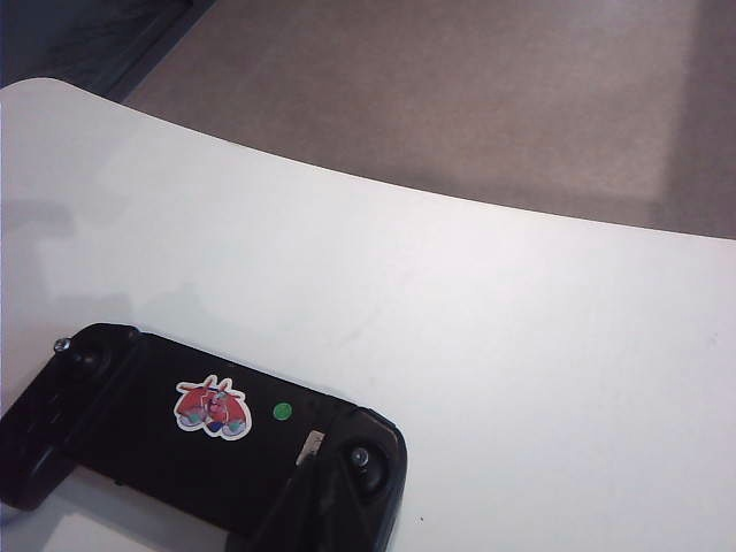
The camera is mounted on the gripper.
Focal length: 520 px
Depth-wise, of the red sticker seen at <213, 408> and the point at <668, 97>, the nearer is the red sticker seen at <213, 408>.
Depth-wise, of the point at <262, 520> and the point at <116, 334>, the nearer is the point at <262, 520>.
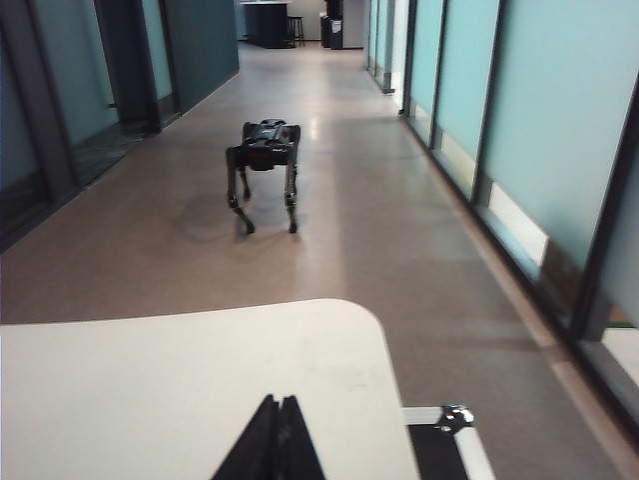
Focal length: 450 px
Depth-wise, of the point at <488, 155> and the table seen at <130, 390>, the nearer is the table seen at <130, 390>.
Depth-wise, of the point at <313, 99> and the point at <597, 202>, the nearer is the point at <597, 202>.
